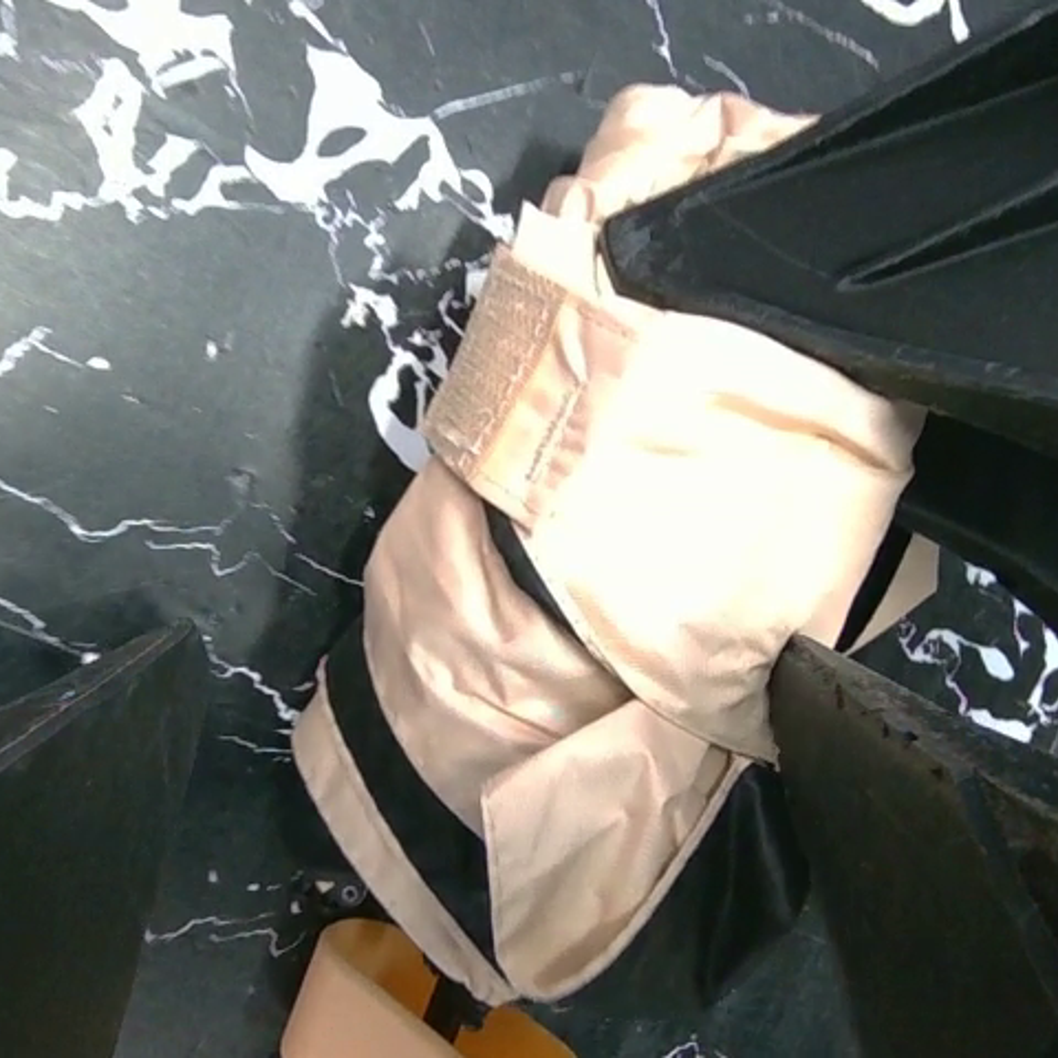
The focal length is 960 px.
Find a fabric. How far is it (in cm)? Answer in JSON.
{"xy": [638, 527], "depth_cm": 12.9}
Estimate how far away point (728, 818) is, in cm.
14.1
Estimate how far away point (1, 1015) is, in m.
0.091
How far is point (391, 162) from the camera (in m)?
0.168
